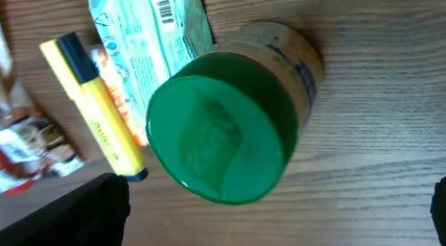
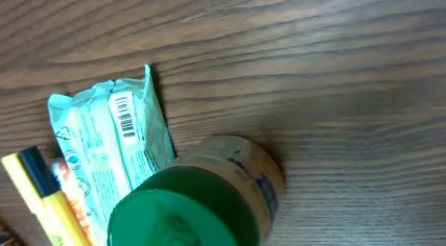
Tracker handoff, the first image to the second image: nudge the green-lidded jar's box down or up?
down
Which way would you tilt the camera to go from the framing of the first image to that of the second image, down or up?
up
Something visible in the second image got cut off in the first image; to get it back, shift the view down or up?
up
